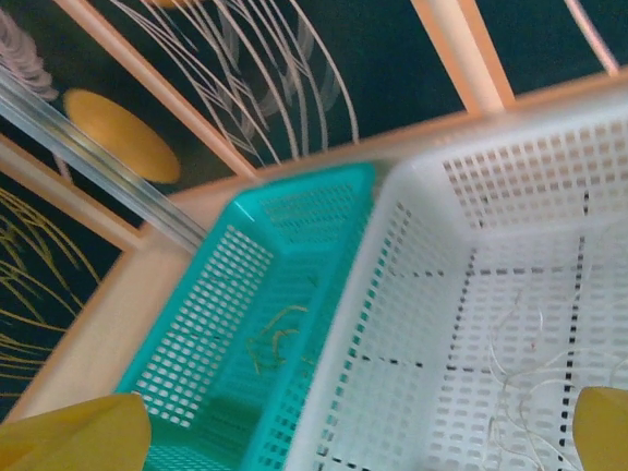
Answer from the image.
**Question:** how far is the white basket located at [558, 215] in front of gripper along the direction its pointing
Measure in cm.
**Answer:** 29.2 cm.

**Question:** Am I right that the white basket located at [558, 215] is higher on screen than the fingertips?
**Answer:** Yes.

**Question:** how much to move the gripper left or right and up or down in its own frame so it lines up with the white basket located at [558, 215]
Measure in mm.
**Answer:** Right by 185 mm / down by 67 mm.

